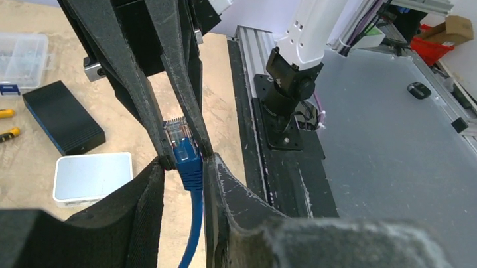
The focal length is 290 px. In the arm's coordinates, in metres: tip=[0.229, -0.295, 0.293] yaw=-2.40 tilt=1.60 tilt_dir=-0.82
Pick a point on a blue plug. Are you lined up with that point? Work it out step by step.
Blue plug: pixel (188, 160)
Spot straight below the gripper: (188, 158)
Error right in the image ≈ -0.002 m
Error up in the image ≈ -0.011 m
Image right, in the arm's axes = (cos(yaw), sin(yaw)) = (cos(-2.40), sin(-2.40)) = (-0.737, -0.675)
Image up, in the arm's axes = (-sin(yaw), cos(yaw)) = (0.675, -0.737)
Move = error right × image right + error up × image up = -0.002 × (-0.737, -0.675) + (-0.011) × (0.675, -0.737) = (-0.006, 0.009) m
Target = tip + move = (0.229, -0.295) + (-0.006, 0.009) = (0.223, -0.286) m
Distance to move = √((-0.006)² + 0.009²) = 0.011 m
Lined up (within 0.02 m)? 0.011 < 0.02, so yes
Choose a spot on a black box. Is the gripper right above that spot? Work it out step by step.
Black box: pixel (64, 117)
Spot straight below the gripper: (188, 158)
Error right in the image ≈ -0.173 m
Error up in the image ≈ 0.218 m
Image right, in the arm's axes = (cos(yaw), sin(yaw)) = (cos(-2.40), sin(-2.40)) = (-0.737, -0.675)
Image up, in the arm's axes = (-sin(yaw), cos(yaw)) = (0.675, -0.737)
Move = error right × image right + error up × image up = -0.173 × (-0.737, -0.675) + 0.218 × (0.675, -0.737) = (0.275, -0.044) m
Target = tip + move = (0.229, -0.295) + (0.275, -0.044) = (0.504, -0.339) m
Distance to move = √(0.275² + (-0.044)²) = 0.278 m
Lined up (within 0.02 m)? 0.278 ≥ 0.02, so no
